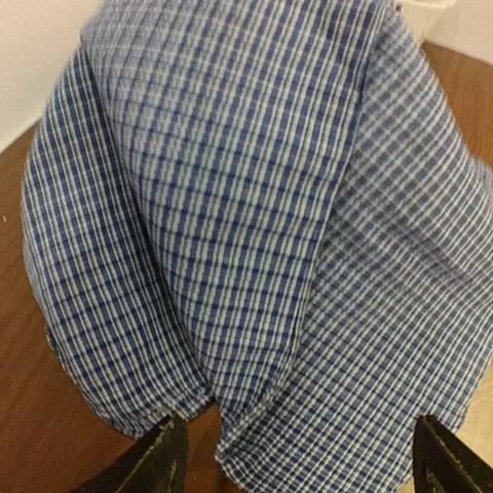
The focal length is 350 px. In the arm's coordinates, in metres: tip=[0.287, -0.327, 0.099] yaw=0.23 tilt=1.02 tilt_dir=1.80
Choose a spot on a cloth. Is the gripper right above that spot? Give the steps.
Cloth: at (332, 308)
Spot straight below the gripper: (299, 447)
Offset right in the picture ≈ 0.018 m
Offset up in the picture ≈ 0.079 m
Picture right, in the arm's axes = (cos(yaw), sin(yaw)) = (cos(0.23), sin(0.23)) = (0.974, 0.228)
Picture up, in the arm's axes = (-sin(yaw), cos(yaw)) = (-0.228, 0.974)
Move = offset right * picture right + offset up * picture up = 0.018 * (0.974, 0.228) + 0.079 * (-0.228, 0.974) = (0.000, 0.081) m
Target = tip + move = (0.287, -0.327) + (0.000, 0.081) = (0.287, -0.246) m
Distance to move = sqrt(0.000^2 + 0.081^2) = 0.081 m
Lined up (within 0.02 m)? 0.081 >= 0.02, so no
